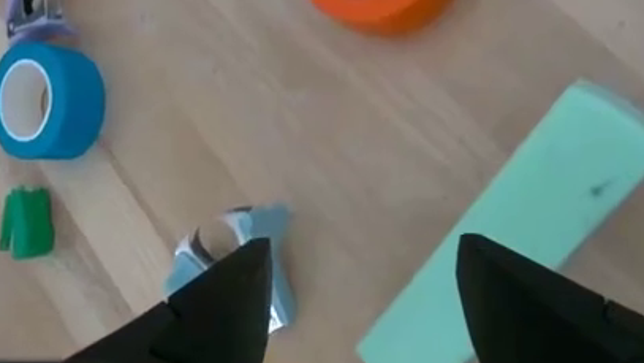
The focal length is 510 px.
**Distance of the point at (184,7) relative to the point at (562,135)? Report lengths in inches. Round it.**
About 7 in

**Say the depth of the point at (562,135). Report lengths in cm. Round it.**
About 13 cm

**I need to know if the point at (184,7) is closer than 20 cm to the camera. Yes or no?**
No

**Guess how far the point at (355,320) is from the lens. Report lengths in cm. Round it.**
About 21 cm

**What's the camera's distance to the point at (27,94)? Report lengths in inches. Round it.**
About 10 in

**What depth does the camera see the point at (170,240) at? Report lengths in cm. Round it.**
About 25 cm

